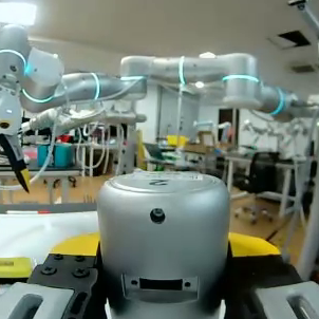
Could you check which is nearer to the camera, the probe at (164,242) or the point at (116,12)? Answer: The probe at (164,242).
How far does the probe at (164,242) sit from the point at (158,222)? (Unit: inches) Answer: 0.3 inches.
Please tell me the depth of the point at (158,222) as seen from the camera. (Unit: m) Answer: 0.070 meters.
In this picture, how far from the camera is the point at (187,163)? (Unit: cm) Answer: 242.9 centimeters.
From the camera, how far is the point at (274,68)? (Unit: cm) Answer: 391.4 centimeters.
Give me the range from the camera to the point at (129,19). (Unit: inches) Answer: 105.7 inches.
